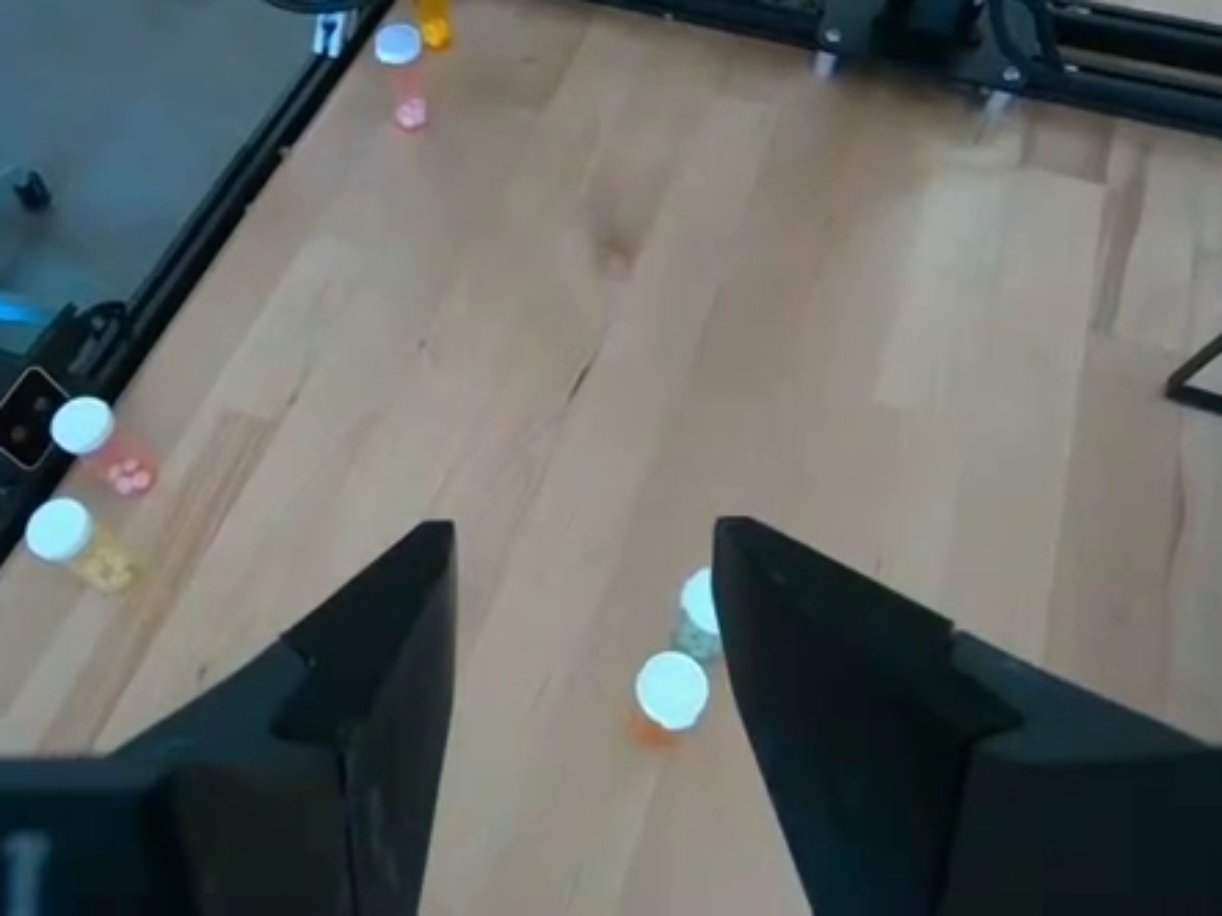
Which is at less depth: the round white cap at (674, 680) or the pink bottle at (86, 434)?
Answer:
The round white cap.
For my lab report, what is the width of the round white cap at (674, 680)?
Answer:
~27 mm.
